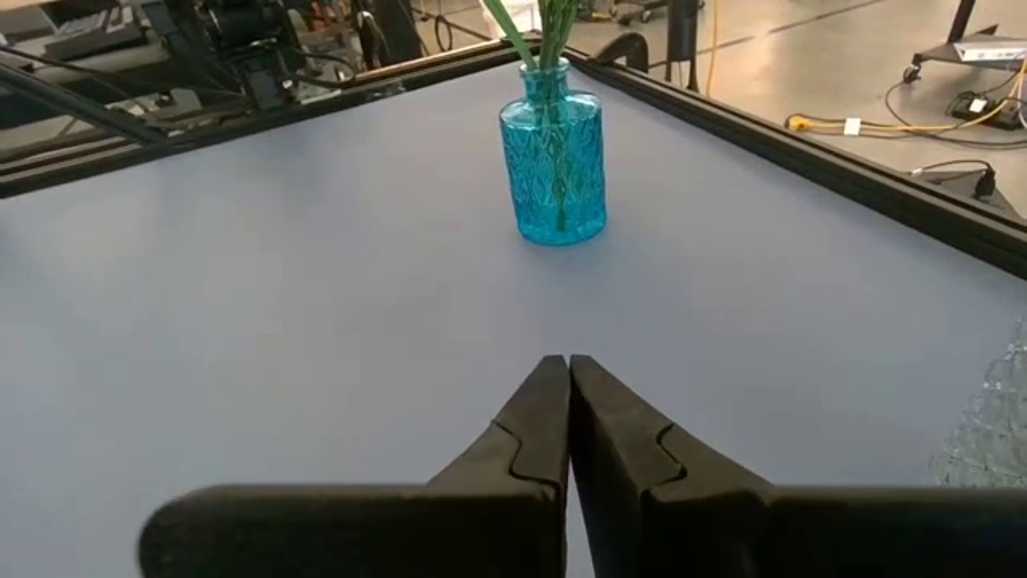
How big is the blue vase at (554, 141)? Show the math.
Real size ≈ 11.1 cm
Opposite edges: (543, 69), (570, 243)
Size in pixels = √((570 - 543)² + (243 - 69)²) = 176 px
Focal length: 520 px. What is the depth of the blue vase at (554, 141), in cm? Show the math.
Depth = focal length · real size / size in pixels = 520 · 11.1 / 176 = 32.8 cm
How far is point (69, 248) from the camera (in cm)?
44.4
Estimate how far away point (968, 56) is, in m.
2.823
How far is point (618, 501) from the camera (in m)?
0.069
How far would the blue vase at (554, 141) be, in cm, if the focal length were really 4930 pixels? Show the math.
Depth = focal length · real size / size in pixels = 4930 · 11.1 / 176 = 310.9 cm
